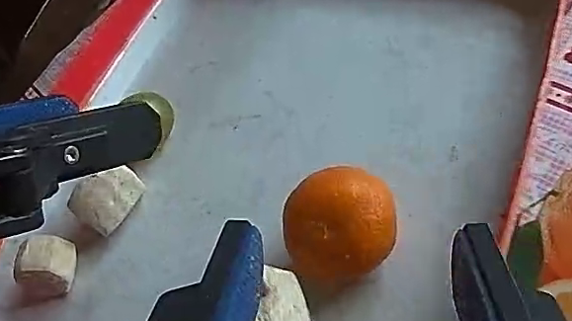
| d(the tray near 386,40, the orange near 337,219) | 4.0 inches. |
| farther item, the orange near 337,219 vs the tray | The tray. |
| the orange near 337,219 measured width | 1.4 inches. |
